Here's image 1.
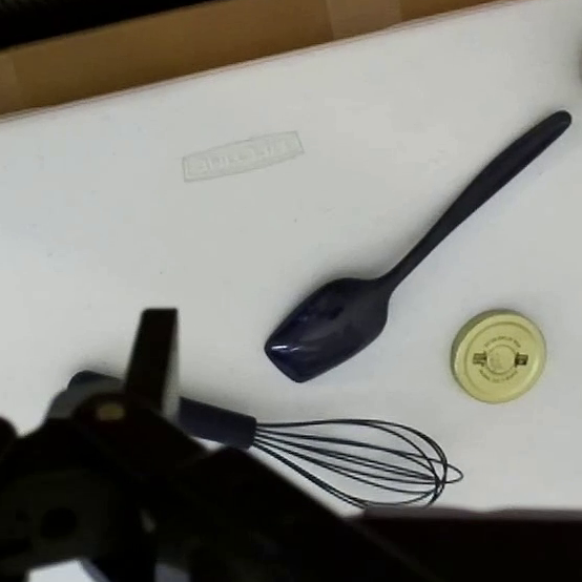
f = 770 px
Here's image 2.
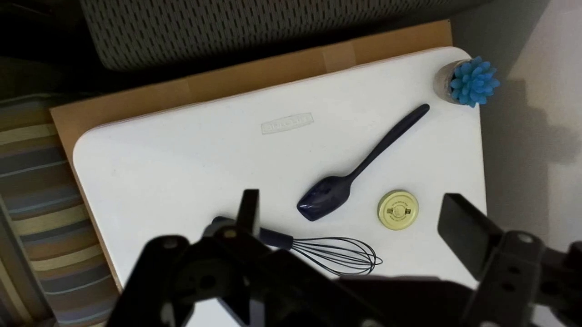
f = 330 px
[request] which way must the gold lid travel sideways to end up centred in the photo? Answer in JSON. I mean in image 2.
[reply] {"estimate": "left"}
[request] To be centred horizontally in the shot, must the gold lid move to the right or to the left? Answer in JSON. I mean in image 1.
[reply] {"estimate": "left"}
